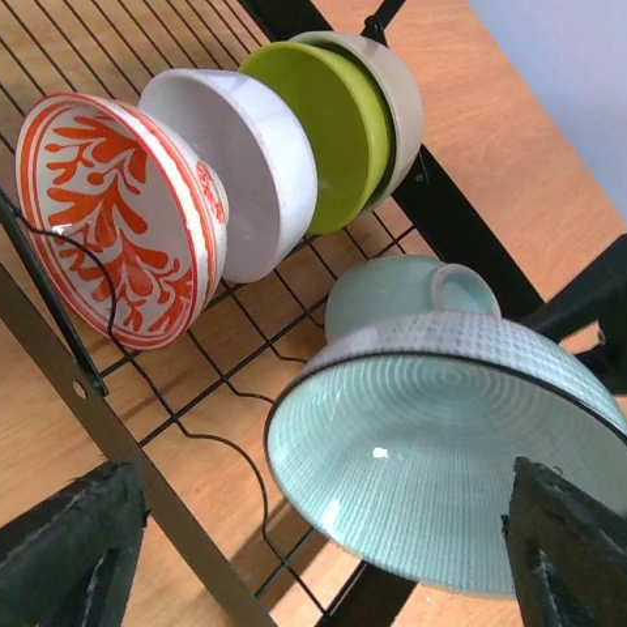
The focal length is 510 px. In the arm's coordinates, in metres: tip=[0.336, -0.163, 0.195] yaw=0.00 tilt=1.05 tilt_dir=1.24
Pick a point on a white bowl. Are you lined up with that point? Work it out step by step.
White bowl: pixel (234, 120)
Going straight down, the gripper lands at: (125, 547)
Error right in the image ≈ -0.007 m, after correcting for the viewing angle (in raw pixels, the point is right of the landing spot)
Error up in the image ≈ 0.167 m
Image right, in the arm's axes = (cos(yaw), sin(yaw)) = (cos(0.00), sin(0.00)) = (1.000, 0.000)
Image up, in the arm's axes = (-sin(yaw), cos(yaw)) = (0.000, 1.000)
Move = error right × image right + error up × image up = -0.007 × (1.000, 0.000) + 0.167 × (0.000, 1.000) = (-0.007, 0.167) m
Goal = tip + move = (0.336, -0.163) + (-0.007, 0.167) = (0.329, 0.004) m
Length of the move = √((-0.007)² + 0.167²) = 0.167 m
Lined up (within 0.02 m)? 0.167 ≥ 0.02, so no
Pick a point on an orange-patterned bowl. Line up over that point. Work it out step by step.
Orange-patterned bowl: pixel (109, 179)
Going straight down, the gripper lands at: (125, 547)
Error right in the image ≈ -0.049 m
Error up in the image ≈ 0.166 m
Image right, in the arm's axes = (cos(yaw), sin(yaw)) = (cos(0.00), sin(0.00)) = (1.000, 0.000)
Image up, in the arm's axes = (-sin(yaw), cos(yaw)) = (0.000, 1.000)
Move = error right × image right + error up × image up = -0.049 × (1.000, 0.000) + 0.166 × (0.000, 1.000) = (-0.049, 0.166) m
Goal = tip + move = (0.336, -0.163) + (-0.049, 0.166) = (0.287, 0.003) m
Length of the move = √((-0.049)² + 0.166²) = 0.173 m
Already lined up (within 0.02 m)? 0.173 ≥ 0.02, so no
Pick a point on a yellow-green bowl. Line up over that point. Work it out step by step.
Yellow-green bowl: pixel (336, 98)
Going straight down, the gripper lands at: (125, 547)
Error right in the image ≈ 0.047 m
Error up in the image ≈ 0.218 m
Image right, in the arm's axes = (cos(yaw), sin(yaw)) = (cos(0.00), sin(0.00)) = (1.000, 0.000)
Image up, in the arm's axes = (-sin(yaw), cos(yaw)) = (0.000, 1.000)
Move = error right × image right + error up × image up = 0.047 × (1.000, 0.000) + 0.218 × (0.000, 1.000) = (0.047, 0.218) m
Goal = tip + move = (0.336, -0.163) + (0.047, 0.218) = (0.383, 0.055) m
Length of the move = √(0.047² + 0.218²) = 0.223 m
Already lined up (within 0.02 m)? 0.223 ≥ 0.02, so no
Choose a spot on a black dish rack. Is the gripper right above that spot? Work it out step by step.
Black dish rack: pixel (127, 38)
Going straight down, the gripper lands at: (125, 547)
Error right in the image ≈ -0.064 m
Error up in the image ≈ 0.323 m
Image right, in the arm's axes = (cos(yaw), sin(yaw)) = (cos(0.00), sin(0.00)) = (1.000, 0.000)
Image up, in the arm's axes = (-sin(yaw), cos(yaw)) = (0.000, 1.000)
Move = error right × image right + error up × image up = -0.064 × (1.000, 0.000) + 0.323 × (0.000, 1.000) = (-0.064, 0.323) m
Goal = tip + move = (0.336, -0.163) + (-0.064, 0.323) = (0.272, 0.160) m
Length of the move = √((-0.064)² + 0.323²) = 0.329 m
Lined up (within 0.02 m)? 0.329 ≥ 0.02, so no
